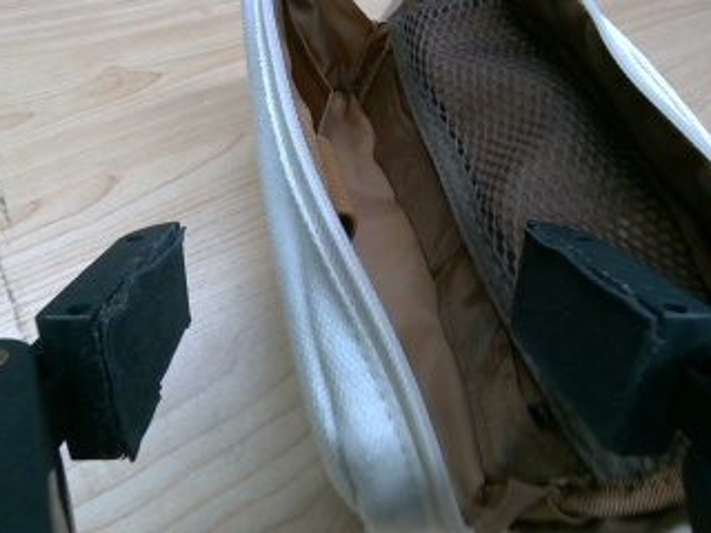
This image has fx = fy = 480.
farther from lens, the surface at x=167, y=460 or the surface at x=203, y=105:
The surface at x=203, y=105.
